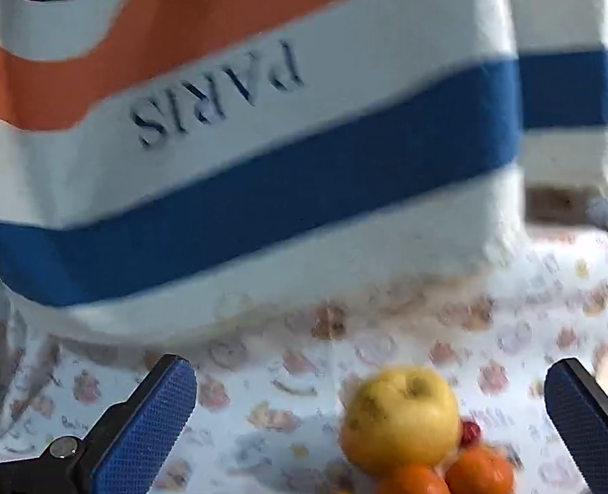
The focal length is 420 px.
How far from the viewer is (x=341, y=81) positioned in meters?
0.245

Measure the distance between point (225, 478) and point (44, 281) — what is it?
0.656ft

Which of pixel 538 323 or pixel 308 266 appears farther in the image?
pixel 538 323

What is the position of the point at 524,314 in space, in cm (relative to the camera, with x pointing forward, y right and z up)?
(33.8, 20.0, -6.4)

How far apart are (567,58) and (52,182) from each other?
396mm

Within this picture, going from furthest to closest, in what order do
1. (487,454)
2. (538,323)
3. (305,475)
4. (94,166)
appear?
(538,323) > (305,475) > (94,166) > (487,454)

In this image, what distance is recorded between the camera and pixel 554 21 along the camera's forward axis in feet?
0.768

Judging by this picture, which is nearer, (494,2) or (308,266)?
(494,2)

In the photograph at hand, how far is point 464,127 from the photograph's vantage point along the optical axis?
0.673 feet

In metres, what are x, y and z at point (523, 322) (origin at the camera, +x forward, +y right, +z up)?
(0.340, 0.200, -0.071)

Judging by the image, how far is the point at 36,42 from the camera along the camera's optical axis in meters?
0.271

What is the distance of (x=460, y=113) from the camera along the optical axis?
0.205 metres

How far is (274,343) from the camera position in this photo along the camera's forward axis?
35.5 cm

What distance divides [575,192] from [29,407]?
0.665 metres

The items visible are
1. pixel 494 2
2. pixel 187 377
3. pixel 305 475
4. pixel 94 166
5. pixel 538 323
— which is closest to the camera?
pixel 187 377

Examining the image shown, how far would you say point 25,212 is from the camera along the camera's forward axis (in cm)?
25.7

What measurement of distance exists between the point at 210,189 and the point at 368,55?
0.135 metres

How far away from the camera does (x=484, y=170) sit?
0.205m

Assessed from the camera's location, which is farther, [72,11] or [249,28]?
[72,11]

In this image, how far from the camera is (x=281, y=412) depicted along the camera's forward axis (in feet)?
1.168

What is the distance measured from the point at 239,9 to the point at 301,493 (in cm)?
34.4

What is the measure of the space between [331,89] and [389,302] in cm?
17.9

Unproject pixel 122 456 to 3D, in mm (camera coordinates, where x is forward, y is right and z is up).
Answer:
(73, -39, -43)
